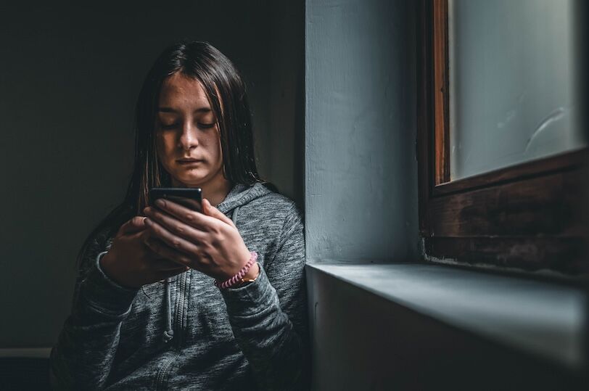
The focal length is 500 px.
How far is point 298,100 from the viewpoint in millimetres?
1024

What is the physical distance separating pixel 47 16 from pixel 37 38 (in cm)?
10

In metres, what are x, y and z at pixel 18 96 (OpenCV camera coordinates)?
(-1.17, -0.42, 2.11)

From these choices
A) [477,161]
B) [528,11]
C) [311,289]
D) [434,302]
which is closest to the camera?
[434,302]

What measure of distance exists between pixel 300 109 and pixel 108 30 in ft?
4.94

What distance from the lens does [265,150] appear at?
6.77 feet

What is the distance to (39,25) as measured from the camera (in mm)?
2121

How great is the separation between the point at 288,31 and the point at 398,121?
590 mm

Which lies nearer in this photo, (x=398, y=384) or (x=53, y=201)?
(x=398, y=384)

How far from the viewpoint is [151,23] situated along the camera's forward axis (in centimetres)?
212

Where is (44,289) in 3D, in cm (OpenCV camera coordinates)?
(-104, 39, 207)

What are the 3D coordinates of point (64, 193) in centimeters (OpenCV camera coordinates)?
(-96, -1, 209)

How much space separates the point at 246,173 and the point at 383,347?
0.66 metres

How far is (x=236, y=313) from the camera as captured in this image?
2.41ft

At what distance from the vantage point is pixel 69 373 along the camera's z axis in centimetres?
86

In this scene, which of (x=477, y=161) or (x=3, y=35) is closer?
(x=477, y=161)

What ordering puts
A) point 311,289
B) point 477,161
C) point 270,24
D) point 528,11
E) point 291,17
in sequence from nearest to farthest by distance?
point 528,11, point 477,161, point 311,289, point 291,17, point 270,24

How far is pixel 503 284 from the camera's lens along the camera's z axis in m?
0.40

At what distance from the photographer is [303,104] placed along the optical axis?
0.90m

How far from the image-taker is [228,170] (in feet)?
3.32

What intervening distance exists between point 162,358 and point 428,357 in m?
0.65

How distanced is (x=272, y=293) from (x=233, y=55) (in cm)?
155
